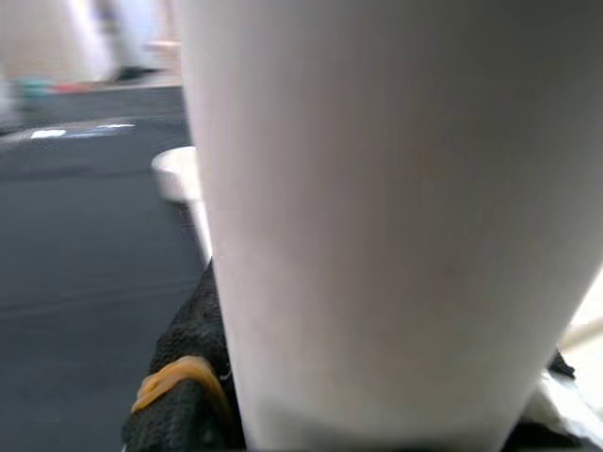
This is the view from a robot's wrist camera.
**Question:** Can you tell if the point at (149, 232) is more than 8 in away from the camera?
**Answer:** Yes

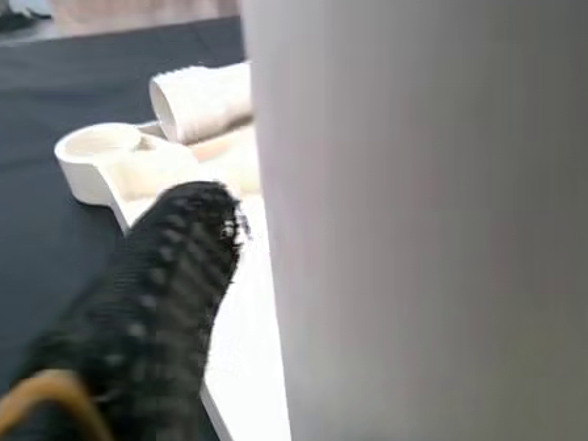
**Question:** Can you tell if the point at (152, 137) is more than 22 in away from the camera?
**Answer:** No

